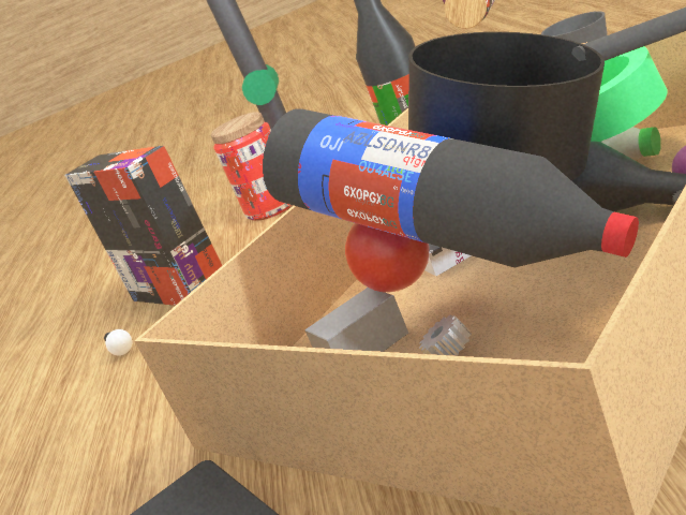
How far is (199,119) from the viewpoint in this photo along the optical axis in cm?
212.2

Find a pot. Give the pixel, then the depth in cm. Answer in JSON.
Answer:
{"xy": [528, 61], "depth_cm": 81.8}

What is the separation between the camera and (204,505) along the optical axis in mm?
640

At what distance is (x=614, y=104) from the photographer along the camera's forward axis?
84.2cm

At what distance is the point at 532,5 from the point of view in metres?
1.823

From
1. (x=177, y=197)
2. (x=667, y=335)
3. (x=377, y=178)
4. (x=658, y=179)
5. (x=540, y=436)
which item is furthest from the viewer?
(x=177, y=197)

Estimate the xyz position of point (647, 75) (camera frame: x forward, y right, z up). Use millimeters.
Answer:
(846, 307, 183)

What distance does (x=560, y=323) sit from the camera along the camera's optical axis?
0.700 metres

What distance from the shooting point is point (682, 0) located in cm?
142.2

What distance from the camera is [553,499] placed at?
510 mm

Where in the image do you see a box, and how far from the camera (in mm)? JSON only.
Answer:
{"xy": [146, 223], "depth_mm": 990}

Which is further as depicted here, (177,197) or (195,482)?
(177,197)

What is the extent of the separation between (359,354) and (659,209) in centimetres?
41.4

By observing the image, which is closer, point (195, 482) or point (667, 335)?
point (667, 335)

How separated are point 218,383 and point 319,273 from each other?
0.804ft

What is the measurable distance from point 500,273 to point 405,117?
0.902 ft

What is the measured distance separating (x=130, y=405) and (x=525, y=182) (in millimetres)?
486

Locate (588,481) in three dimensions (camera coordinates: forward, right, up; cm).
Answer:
(48.5, 14.2, -12.9)

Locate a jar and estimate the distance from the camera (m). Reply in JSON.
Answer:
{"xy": [247, 164], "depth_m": 1.186}

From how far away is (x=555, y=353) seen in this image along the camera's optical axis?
2.182 ft
